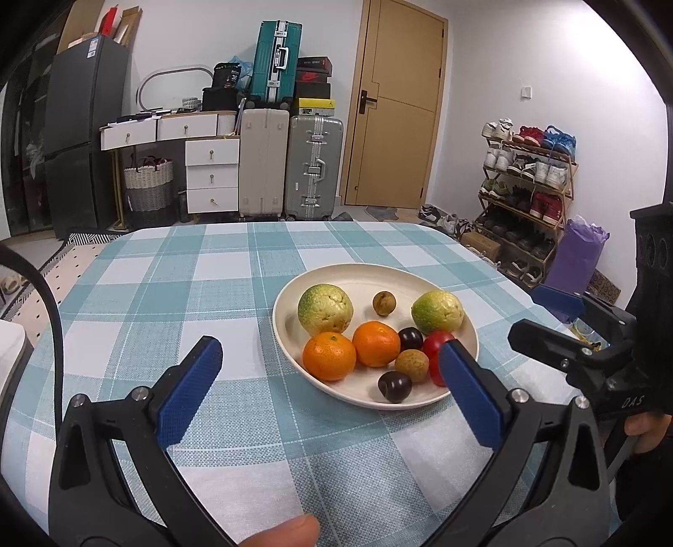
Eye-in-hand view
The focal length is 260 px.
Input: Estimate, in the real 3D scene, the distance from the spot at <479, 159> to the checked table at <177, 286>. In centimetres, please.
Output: 255.5
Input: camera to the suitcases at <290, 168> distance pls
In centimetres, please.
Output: 169.4
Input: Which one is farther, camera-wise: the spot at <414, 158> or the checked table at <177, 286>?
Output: spot at <414, 158>
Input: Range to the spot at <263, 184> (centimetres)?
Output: 170.7
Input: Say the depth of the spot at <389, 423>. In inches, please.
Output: 7.2
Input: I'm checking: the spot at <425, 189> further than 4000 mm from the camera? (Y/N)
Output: N.
